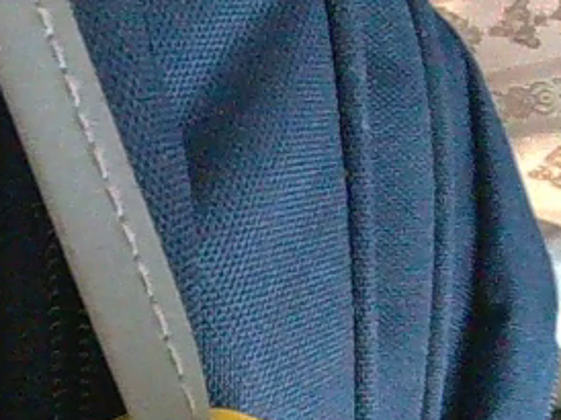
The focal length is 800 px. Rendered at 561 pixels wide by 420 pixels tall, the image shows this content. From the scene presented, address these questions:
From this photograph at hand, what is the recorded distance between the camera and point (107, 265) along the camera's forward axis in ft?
0.243

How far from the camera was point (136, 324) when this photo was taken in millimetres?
73

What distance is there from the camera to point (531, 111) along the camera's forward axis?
30.01 inches

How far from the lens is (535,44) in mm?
736

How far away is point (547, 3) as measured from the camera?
2.352 ft

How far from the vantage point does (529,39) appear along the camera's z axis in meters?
0.737

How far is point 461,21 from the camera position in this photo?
0.758 meters
